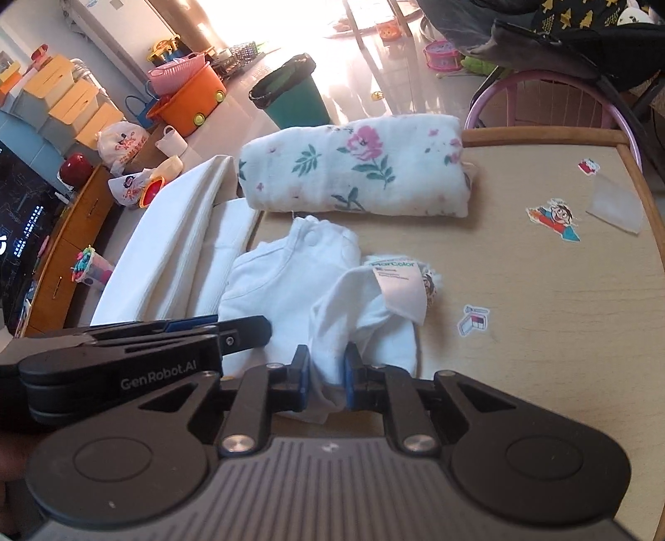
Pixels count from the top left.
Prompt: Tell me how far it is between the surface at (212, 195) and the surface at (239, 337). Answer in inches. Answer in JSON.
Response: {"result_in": 6.9}

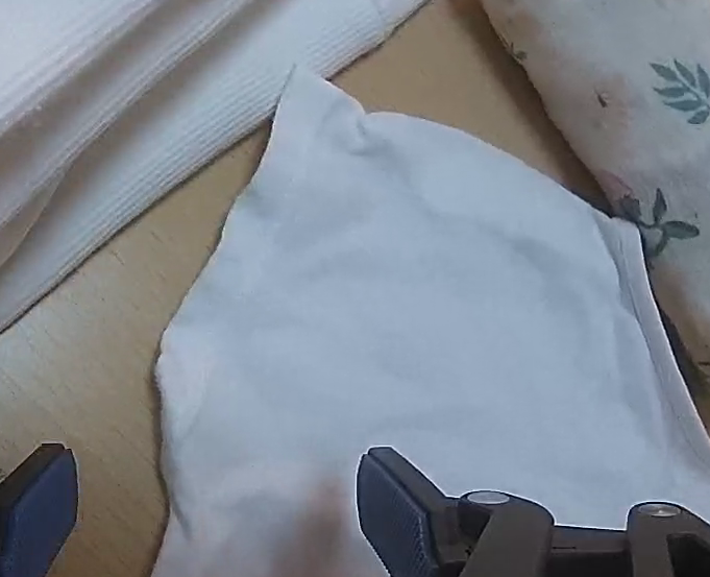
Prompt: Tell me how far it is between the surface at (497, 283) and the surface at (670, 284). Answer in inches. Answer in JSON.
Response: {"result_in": 2.5}

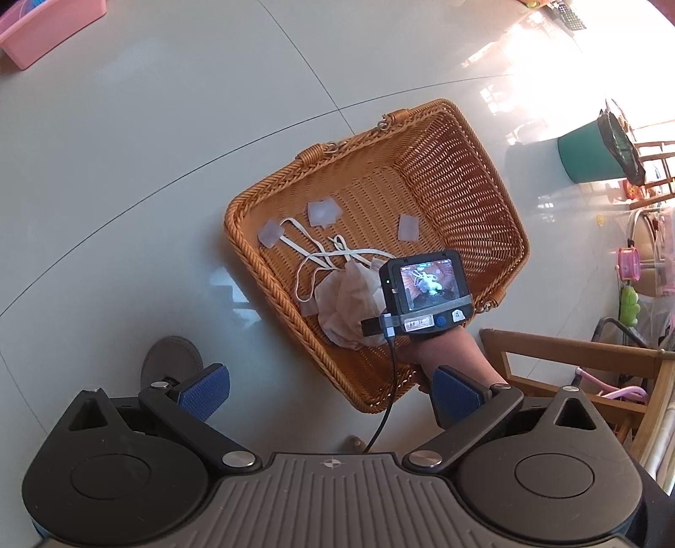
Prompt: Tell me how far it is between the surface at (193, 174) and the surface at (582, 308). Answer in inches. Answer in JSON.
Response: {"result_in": 49.0}

